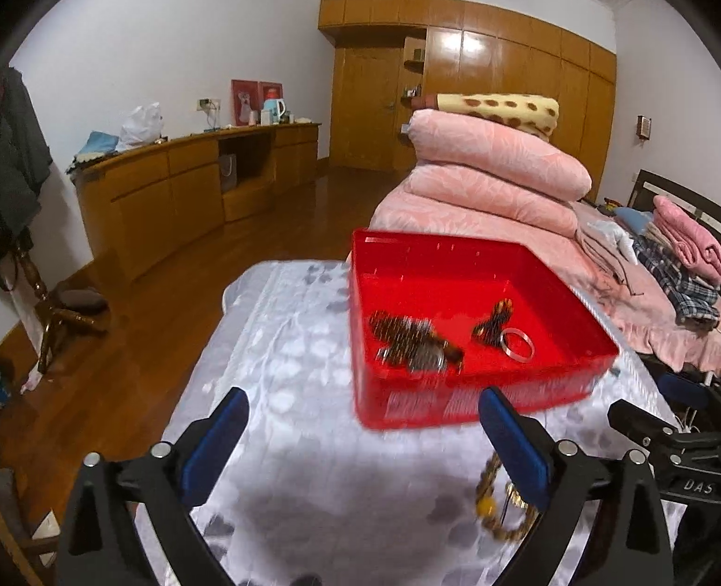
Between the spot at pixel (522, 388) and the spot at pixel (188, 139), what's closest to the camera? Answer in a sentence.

Of the spot at pixel (522, 388) and the spot at pixel (188, 139), the lower depth value goes to the spot at pixel (522, 388).

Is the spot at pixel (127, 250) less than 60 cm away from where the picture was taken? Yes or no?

no

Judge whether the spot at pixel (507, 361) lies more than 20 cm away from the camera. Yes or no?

yes

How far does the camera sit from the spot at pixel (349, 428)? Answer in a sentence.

From the lens, the spot at pixel (349, 428) is about 19.7 cm away.

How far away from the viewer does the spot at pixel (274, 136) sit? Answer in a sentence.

Relative to the camera, the spot at pixel (274, 136) sits at a depth of 184.3 cm.

